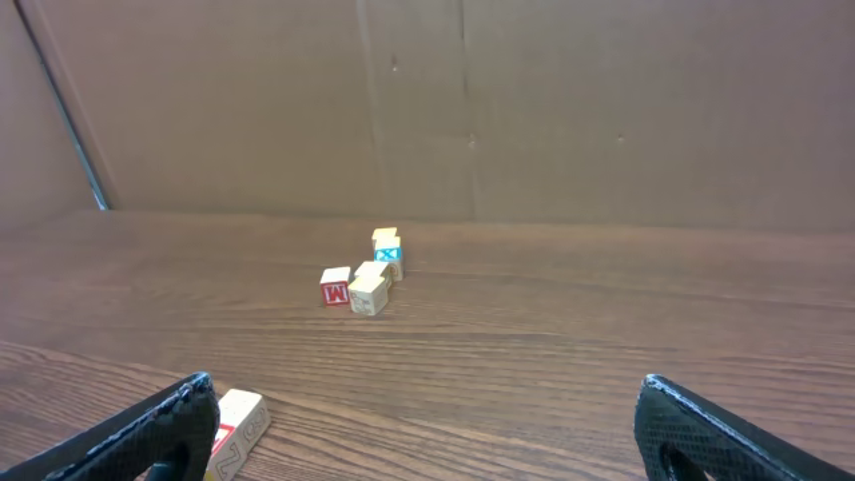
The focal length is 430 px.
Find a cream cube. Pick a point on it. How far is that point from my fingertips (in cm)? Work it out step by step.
Where the fingertips would meet: pixel (422, 397), depth ~ 9.5 cm
Cream cube: pixel (369, 293), depth ~ 44.1 cm
Forward = object depth - fingertip depth = 44.1 - 9.5 = 34.6 cm
Right of the fingertips ~ -5.5 cm
Down from the fingertips ~ 2.1 cm
Total distance = sqrt(forward**2 + right**2 + down**2) = sqrt(34.6**2 + (-5.5)**2 + 2.1**2) = 35.1 cm
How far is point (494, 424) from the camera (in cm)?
31.2
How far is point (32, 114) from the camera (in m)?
0.893
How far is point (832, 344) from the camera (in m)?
0.346
